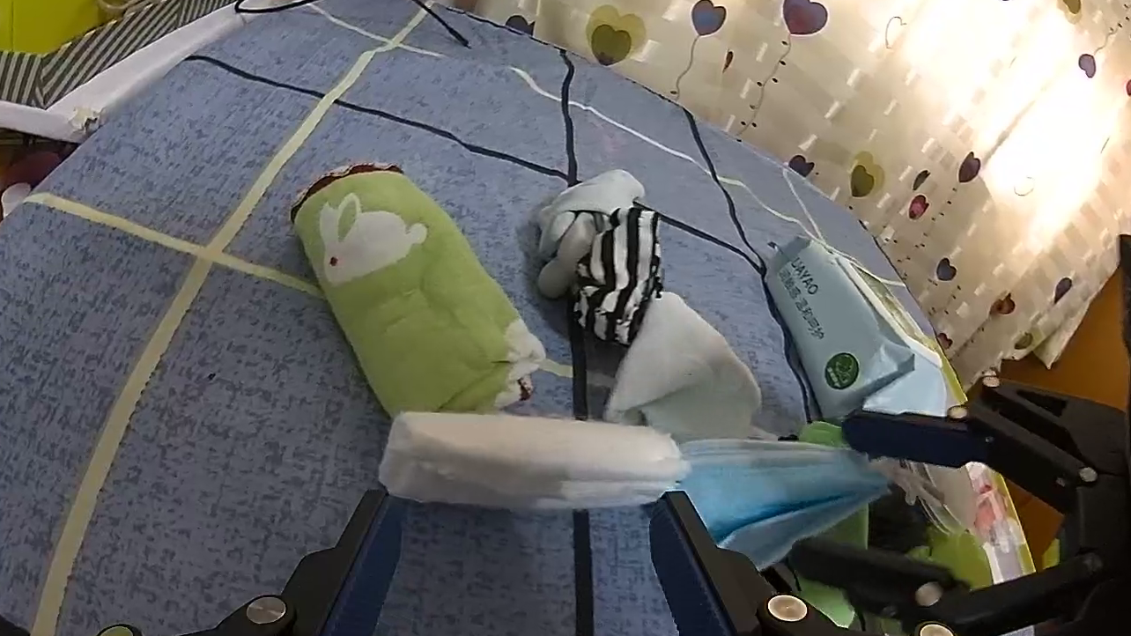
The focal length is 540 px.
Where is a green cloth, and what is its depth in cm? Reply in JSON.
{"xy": [433, 332], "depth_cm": 17.8}
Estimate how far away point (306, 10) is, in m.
0.369
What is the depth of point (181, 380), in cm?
15.7
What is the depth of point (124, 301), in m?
0.161
